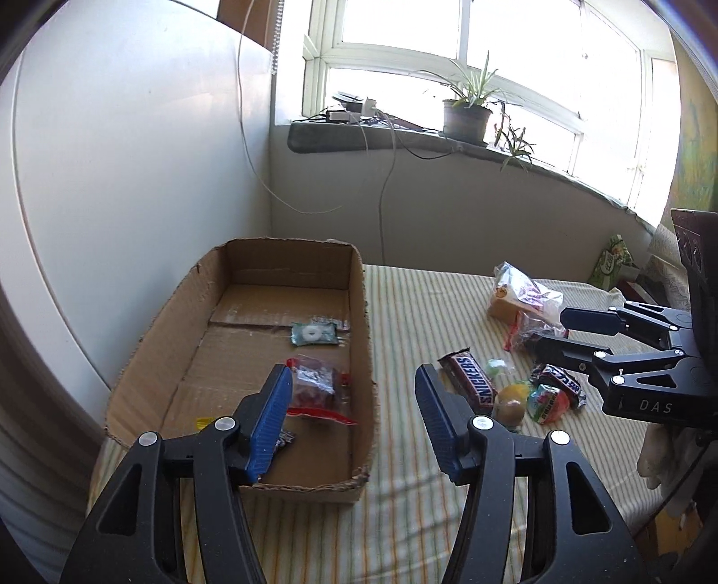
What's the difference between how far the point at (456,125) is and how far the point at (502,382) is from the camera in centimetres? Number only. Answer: 35.1
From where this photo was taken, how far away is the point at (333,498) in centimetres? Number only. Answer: 12.7
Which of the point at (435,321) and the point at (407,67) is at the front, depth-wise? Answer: point at (435,321)
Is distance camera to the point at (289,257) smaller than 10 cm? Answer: No
